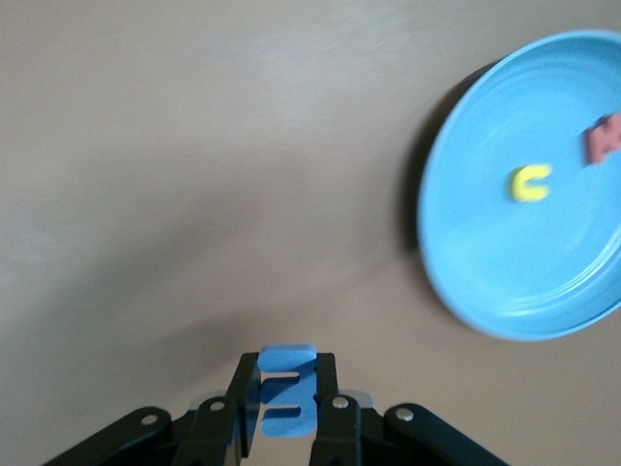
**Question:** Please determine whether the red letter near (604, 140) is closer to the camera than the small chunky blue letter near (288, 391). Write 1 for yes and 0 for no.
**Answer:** 0

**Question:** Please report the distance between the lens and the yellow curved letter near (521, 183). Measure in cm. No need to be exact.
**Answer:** 25 centimeters.

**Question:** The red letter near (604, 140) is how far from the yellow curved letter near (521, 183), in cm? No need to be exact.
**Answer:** About 7 centimeters, straight-line.

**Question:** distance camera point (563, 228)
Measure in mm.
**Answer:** Its depth is about 266 millimeters.

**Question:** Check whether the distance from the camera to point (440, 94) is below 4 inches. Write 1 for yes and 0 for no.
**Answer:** 0

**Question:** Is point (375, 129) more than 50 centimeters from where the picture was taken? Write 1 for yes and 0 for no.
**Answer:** 0

